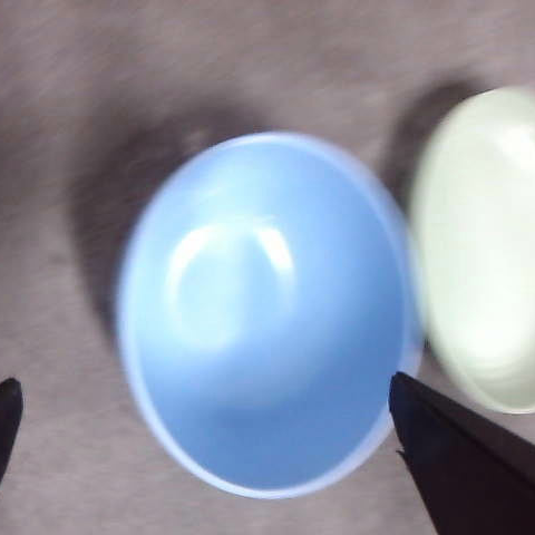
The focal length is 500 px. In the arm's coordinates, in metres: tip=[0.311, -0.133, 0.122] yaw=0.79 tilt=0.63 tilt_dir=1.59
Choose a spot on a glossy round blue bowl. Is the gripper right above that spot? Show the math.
Glossy round blue bowl: at (261, 318)
Going straight down, the gripper lands at: (101, 355)
Error right in the picture ≈ 0.076 m
Error up in the picture ≈ 0.015 m
Picture right, in the arm's axes = (cos(yaw), sin(yaw)) = (cos(0.79), sin(0.79)) = (0.704, 0.710)
Picture up, in the arm's axes = (-sin(yaw), cos(yaw)) = (-0.710, 0.704)
Move = error right * picture right + error up * picture up = 0.076 * (0.704, 0.710) + 0.015 * (-0.710, 0.704) = (0.043, 0.065) m
New position = tip + move = (0.311, -0.133) + (0.043, 0.065) = (0.354, -0.068) m
Length of the move = sqrt(0.043^2 + 0.065^2) = 0.078 m
Lined up (within 0.02 m)? 0.078 >= 0.02, so no
